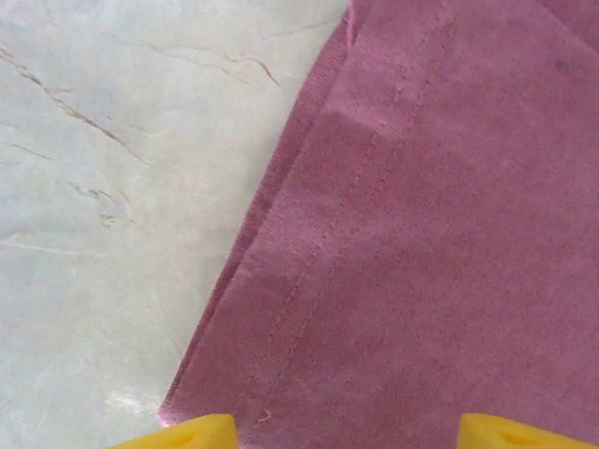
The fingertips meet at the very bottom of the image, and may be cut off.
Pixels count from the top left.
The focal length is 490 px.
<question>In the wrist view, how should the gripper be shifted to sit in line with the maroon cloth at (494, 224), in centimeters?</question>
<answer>Right 3.9 centimetres and up 2.4 centimetres</answer>
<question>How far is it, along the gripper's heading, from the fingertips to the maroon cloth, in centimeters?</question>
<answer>5.0 centimetres</answer>
